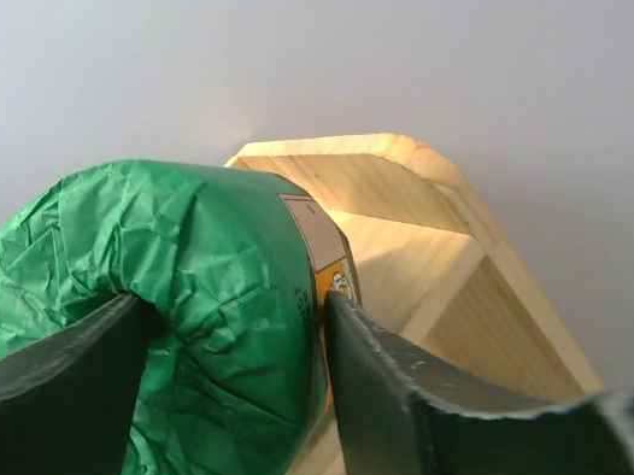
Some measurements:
The green-wrapped paper towel roll at 204,241 closer than 70 millimetres to the fingertips?
yes

